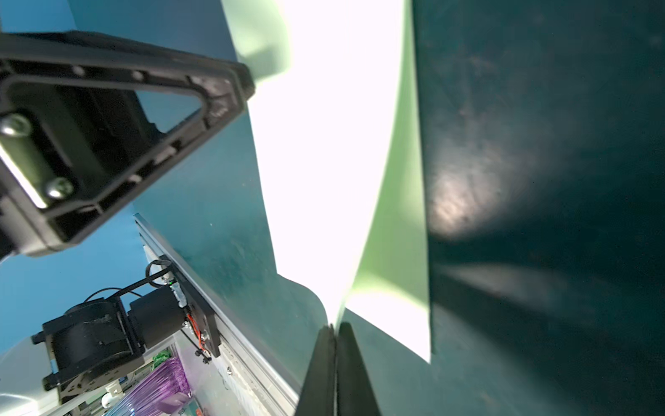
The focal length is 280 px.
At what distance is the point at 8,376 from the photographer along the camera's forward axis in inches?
10.88

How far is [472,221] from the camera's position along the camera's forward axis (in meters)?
0.08

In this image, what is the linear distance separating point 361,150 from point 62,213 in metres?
0.10

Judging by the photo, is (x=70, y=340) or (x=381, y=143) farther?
(x=70, y=340)

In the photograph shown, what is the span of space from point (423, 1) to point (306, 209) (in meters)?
0.09

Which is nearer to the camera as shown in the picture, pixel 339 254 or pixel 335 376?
pixel 335 376

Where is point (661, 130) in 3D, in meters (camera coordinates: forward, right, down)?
(0.051, 0.060, -0.013)

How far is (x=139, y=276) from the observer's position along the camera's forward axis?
0.67m

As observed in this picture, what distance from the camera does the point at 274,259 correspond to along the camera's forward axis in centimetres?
18.3

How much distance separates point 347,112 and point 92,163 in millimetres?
93

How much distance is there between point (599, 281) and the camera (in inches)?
2.64

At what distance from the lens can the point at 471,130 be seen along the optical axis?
0.07 meters

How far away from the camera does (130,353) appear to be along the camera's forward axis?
34.6 cm

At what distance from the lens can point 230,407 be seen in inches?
16.70

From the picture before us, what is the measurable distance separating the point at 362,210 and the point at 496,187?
0.05m

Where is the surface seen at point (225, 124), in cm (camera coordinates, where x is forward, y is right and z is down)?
(10.4, -4.1, -3.0)

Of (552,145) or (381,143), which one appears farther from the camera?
(381,143)

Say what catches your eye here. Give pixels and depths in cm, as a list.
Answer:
- paper plane [328, 142]: 10.9 cm
